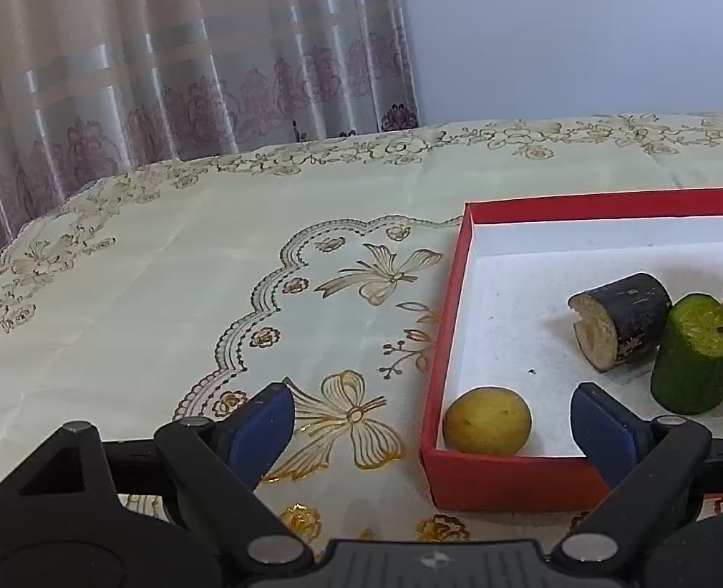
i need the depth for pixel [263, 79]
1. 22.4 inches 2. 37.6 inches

2

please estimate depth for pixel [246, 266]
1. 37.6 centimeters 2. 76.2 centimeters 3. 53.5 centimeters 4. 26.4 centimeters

1

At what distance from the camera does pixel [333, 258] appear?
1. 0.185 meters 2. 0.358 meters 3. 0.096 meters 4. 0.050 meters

2

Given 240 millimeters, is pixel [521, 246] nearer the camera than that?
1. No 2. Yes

1

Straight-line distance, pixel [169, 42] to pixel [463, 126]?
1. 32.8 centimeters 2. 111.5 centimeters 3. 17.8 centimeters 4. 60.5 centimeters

4

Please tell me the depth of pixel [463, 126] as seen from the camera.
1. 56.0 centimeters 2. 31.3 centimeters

1

